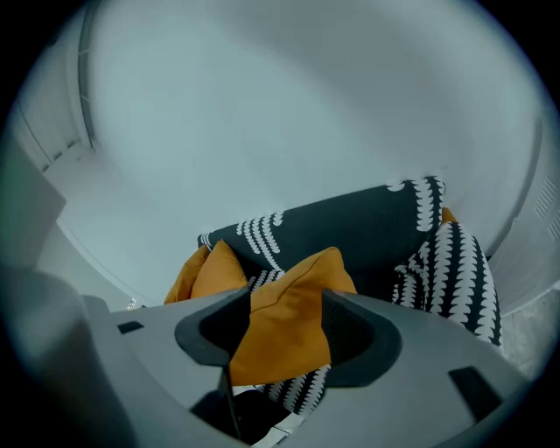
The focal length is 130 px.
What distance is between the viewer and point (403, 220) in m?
0.274

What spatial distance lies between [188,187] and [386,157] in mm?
877

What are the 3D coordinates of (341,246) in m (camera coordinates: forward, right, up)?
(0.408, 0.196, -0.067)

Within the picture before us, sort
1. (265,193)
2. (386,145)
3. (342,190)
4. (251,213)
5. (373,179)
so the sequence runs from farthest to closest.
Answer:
1. (251,213)
2. (265,193)
3. (342,190)
4. (373,179)
5. (386,145)

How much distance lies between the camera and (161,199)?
36.14 inches

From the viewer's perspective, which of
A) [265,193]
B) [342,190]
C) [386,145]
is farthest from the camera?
[265,193]

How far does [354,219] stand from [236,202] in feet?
1.611

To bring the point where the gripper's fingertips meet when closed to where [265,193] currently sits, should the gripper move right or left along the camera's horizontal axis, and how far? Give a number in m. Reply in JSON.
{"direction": "left", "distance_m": 0.056}

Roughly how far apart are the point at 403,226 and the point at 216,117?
0.629 metres

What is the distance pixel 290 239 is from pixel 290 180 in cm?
21.9

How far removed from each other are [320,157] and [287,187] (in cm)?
15.1

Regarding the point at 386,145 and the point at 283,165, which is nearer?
the point at 386,145

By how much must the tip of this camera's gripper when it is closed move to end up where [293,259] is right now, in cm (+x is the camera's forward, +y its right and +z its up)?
(45.6, 5.7, -9.4)

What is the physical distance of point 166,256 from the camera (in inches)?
55.24

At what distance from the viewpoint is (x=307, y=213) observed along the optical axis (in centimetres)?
43.3

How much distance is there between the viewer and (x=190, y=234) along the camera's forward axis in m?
1.241

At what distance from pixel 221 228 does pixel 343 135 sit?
83.1 centimetres

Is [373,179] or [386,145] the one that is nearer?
[386,145]

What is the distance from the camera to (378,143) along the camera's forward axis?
0.791 feet

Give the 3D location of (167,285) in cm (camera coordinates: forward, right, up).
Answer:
(137.0, -156.2, -81.8)

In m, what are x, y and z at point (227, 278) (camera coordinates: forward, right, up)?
(0.580, -0.259, -0.253)

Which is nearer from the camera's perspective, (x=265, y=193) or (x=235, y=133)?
(x=235, y=133)

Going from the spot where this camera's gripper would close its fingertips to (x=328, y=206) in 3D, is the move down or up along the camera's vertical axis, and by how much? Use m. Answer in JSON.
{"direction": "up", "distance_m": 0.114}

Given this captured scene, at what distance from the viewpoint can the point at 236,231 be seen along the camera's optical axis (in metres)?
0.691

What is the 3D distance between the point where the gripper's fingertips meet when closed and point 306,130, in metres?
0.349

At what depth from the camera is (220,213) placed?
0.713m

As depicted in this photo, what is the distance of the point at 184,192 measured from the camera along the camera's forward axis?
0.699 m
